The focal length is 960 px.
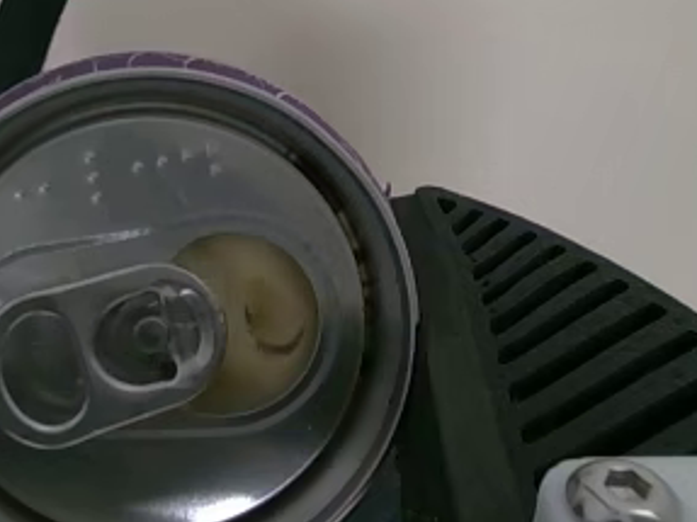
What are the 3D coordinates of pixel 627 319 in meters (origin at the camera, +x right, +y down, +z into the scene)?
(0.026, 0.005, 0.094)

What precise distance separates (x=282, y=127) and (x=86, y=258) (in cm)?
2.4

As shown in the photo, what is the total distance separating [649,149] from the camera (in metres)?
0.34

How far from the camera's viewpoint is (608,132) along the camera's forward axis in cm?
34.0

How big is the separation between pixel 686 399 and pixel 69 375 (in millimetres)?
56

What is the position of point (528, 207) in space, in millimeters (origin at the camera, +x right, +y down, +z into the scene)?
(60, -19, 336)

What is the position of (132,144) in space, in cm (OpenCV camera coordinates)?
(-2.2, -1.2, 9.7)

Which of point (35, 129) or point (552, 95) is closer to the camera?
point (35, 129)

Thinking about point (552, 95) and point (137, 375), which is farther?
point (552, 95)

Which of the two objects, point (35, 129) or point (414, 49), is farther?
point (414, 49)

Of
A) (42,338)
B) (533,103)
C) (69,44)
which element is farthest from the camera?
(533,103)

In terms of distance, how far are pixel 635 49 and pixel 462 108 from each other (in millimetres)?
67

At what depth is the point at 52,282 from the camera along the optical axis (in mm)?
95

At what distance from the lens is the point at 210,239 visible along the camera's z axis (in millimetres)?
98

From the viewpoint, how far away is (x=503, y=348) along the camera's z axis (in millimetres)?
94

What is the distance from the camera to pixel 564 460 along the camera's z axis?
3.15 inches

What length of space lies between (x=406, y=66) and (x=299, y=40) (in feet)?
0.12

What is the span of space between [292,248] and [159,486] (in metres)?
0.03

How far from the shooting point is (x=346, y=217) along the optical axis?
0.330 ft

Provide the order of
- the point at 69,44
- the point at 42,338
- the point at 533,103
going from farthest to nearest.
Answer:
the point at 533,103, the point at 69,44, the point at 42,338

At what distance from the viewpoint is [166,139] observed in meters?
0.10

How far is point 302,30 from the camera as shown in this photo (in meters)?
0.30
